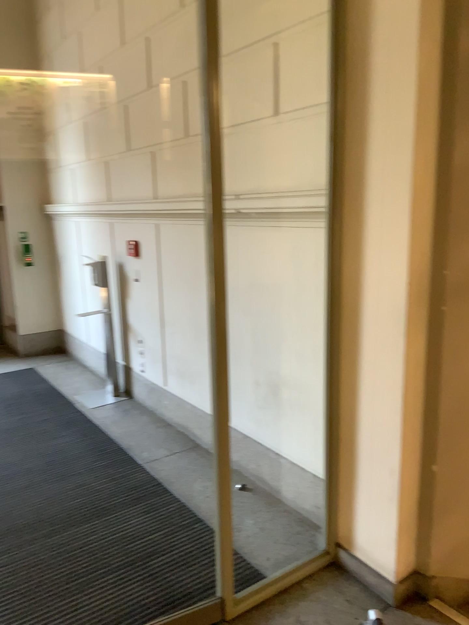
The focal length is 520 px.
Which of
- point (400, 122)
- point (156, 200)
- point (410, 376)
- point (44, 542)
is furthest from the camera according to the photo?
point (156, 200)

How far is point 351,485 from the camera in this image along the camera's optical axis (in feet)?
8.18

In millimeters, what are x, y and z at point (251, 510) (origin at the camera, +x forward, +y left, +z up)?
(3043, -106, -1200)

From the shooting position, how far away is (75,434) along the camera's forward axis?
4.09 meters

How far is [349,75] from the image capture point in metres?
2.22

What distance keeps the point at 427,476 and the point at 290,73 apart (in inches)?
80.7

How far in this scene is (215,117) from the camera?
3166mm

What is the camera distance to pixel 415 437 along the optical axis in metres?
2.26

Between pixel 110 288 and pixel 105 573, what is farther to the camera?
pixel 110 288

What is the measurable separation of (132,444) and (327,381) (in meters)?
2.00

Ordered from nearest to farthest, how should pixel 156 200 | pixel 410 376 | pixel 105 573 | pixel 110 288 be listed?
pixel 410 376, pixel 105 573, pixel 156 200, pixel 110 288

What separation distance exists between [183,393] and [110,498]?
3.24 feet

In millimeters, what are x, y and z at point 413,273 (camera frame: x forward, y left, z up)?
(2119, -732, 131)

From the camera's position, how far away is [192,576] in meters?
2.51

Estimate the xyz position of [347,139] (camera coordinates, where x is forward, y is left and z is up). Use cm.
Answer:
(226, -49, 72)

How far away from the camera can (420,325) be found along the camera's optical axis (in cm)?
214

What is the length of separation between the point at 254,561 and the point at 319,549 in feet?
1.14

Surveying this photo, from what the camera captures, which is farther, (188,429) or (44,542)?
(188,429)

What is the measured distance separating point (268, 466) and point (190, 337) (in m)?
1.09

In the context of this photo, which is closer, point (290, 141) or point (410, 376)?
point (410, 376)

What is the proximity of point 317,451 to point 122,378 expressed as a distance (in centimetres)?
254

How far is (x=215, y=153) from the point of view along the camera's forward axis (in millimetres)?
3135

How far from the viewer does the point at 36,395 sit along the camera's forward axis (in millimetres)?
4918
